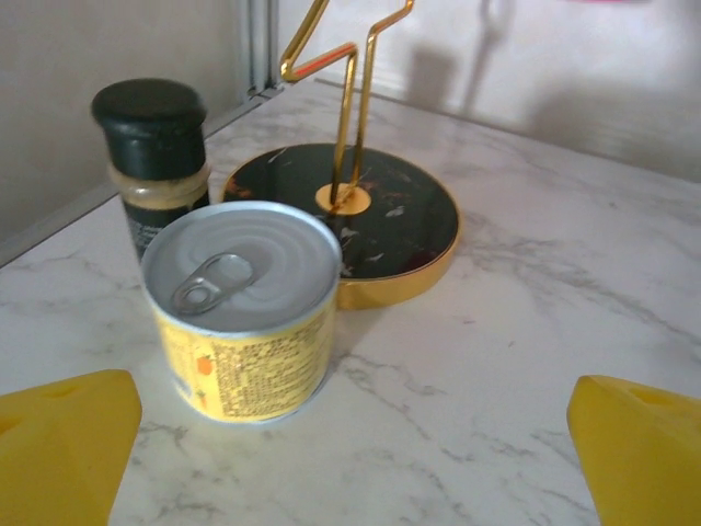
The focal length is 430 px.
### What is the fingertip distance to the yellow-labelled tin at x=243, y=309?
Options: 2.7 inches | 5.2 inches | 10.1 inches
2.7 inches

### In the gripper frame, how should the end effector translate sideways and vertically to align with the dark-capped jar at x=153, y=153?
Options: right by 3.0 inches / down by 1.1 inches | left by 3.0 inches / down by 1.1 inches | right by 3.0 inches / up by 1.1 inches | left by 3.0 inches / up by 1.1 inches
left by 3.0 inches / up by 1.1 inches

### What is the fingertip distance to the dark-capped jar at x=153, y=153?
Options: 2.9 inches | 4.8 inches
4.8 inches

